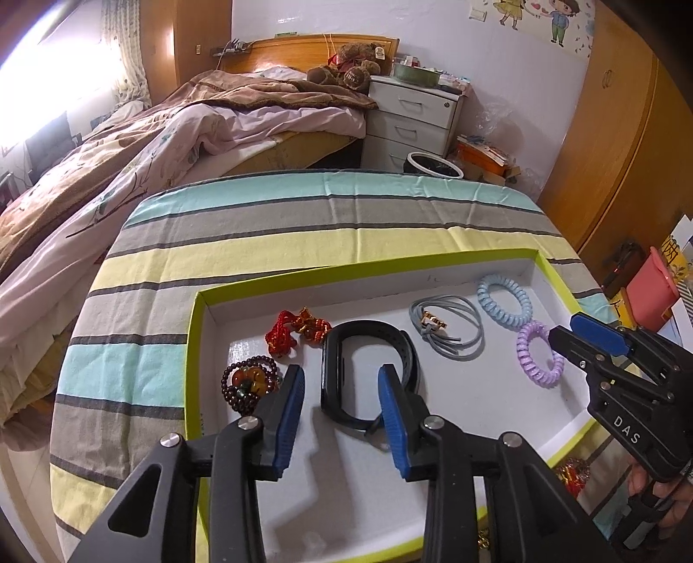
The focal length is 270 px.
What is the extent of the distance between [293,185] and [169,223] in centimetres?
14.2

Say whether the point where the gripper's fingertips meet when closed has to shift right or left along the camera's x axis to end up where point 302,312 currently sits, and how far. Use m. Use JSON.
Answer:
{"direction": "left", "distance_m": 0.025}

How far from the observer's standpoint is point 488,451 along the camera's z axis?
66mm

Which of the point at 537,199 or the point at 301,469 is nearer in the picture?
the point at 301,469

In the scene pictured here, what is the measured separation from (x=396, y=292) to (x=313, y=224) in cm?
10.4

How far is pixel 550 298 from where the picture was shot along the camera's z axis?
18.9cm

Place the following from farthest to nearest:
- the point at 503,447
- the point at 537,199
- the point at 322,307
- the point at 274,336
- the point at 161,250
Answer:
the point at 537,199 > the point at 161,250 > the point at 322,307 > the point at 274,336 > the point at 503,447

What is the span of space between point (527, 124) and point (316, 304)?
1625 mm

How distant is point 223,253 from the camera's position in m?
0.206

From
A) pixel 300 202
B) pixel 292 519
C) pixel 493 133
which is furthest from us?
pixel 493 133

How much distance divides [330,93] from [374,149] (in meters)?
0.354

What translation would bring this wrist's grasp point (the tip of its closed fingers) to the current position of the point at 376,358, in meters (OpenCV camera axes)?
(0.020, -0.001, 0.027)

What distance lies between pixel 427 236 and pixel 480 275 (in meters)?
0.066

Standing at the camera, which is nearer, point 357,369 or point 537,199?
point 357,369

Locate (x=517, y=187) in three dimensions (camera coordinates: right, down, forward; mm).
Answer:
(1044, -696, 1241)

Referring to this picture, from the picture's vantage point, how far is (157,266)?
0.625ft

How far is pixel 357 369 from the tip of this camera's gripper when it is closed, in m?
0.023

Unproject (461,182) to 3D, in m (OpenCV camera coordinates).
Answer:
(0.164, -0.168, 0.316)

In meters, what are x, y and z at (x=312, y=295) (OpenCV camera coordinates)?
(-0.020, -0.005, 0.166)

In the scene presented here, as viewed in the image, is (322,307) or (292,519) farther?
(322,307)

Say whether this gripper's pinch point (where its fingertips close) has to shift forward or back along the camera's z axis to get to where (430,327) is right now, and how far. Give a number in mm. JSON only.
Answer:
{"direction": "forward", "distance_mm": 34}

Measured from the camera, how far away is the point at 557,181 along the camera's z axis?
0.935 meters

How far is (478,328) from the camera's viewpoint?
6.92 inches

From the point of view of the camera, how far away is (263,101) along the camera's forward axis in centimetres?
67.1

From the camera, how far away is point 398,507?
0.105m

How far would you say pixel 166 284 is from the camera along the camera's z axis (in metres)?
0.180

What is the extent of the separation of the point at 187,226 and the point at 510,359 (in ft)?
1.001
